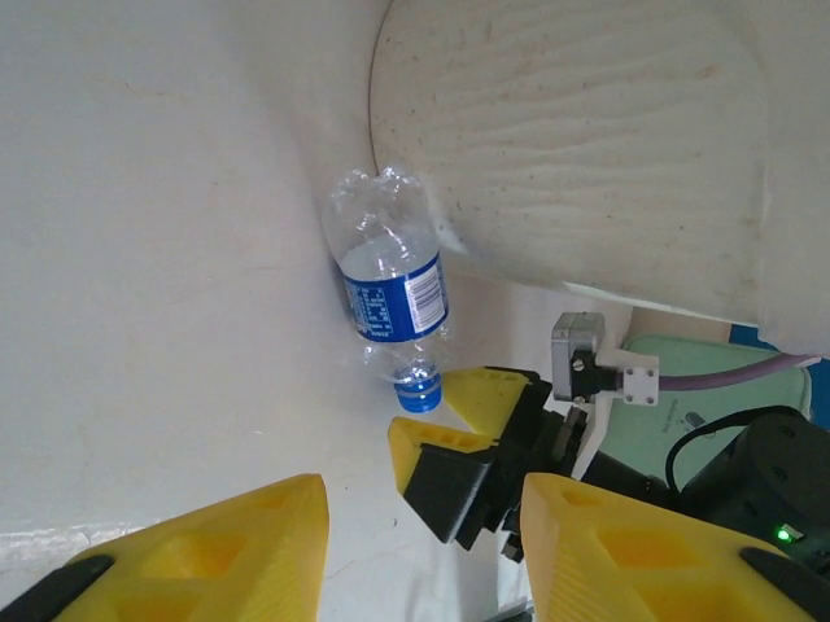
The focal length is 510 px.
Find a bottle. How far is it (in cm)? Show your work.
Position in the image: (379, 230)
Endpoints: (349, 303), (443, 277)
Size in the image = sqrt((443 - 349)**2 + (303 - 277)**2) = 98 px
Physical size ~ 5.4 cm
Depth = focal length * physical size / size in the image = 510 * 5.4 / 98 = 28.1 cm
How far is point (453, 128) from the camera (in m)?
0.271
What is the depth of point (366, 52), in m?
0.299
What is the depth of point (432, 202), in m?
0.297
